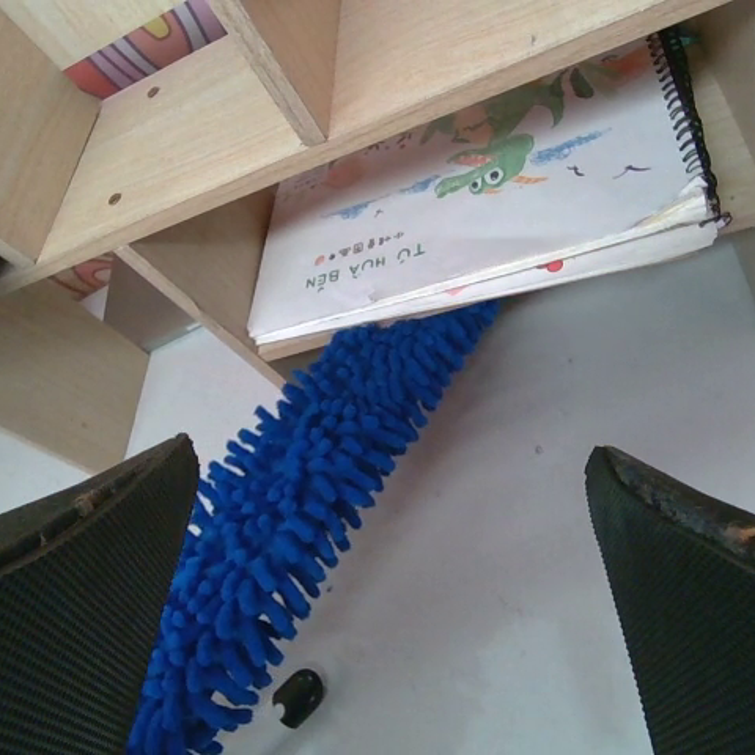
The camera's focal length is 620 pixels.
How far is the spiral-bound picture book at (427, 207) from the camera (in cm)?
38.8
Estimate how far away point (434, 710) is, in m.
0.378
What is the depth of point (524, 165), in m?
0.367
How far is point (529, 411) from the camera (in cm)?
44.9
